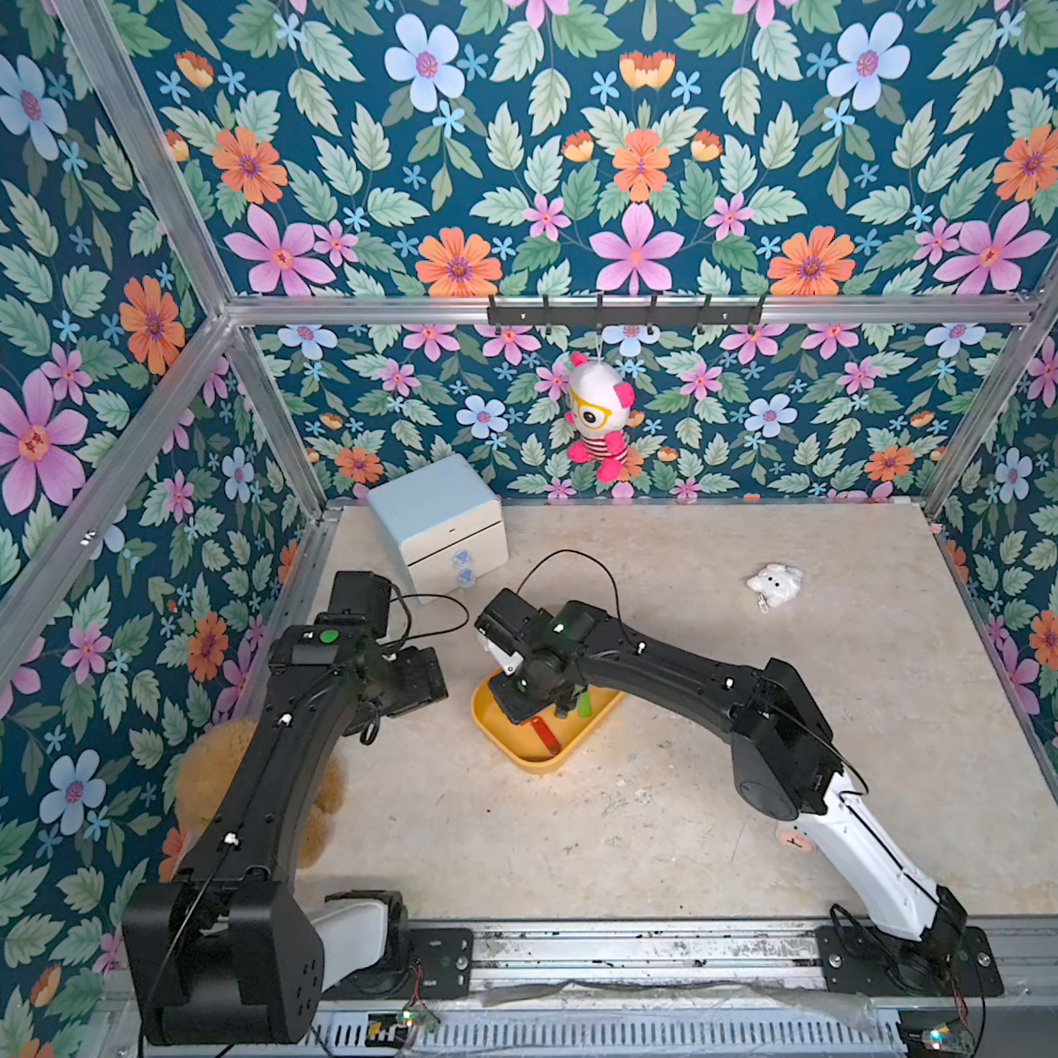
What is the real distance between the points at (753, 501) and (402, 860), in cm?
87.1
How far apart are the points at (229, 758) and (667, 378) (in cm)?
82.2
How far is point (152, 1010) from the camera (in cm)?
40.3
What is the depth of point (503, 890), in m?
0.81
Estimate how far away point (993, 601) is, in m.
1.10
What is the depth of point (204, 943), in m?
0.44
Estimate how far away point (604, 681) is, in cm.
65.9
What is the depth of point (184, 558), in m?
0.90
